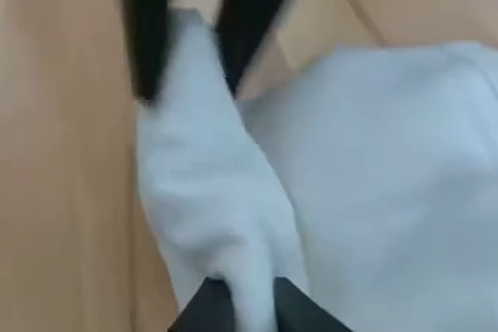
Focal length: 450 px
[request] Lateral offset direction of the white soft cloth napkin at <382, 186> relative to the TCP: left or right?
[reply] Right
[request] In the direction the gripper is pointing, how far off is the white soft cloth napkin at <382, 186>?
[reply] 36 millimetres
